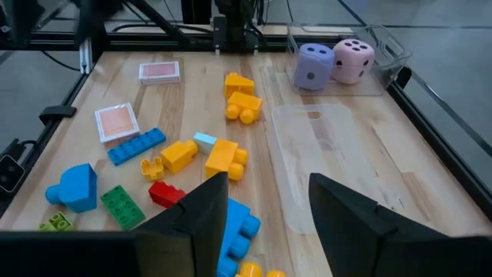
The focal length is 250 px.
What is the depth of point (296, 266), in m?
0.327
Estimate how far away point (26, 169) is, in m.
0.398
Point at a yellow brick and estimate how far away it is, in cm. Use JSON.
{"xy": [178, 154], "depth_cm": 40.6}
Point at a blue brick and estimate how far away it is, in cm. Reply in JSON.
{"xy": [142, 142], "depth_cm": 44.4}
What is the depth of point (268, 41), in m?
0.737
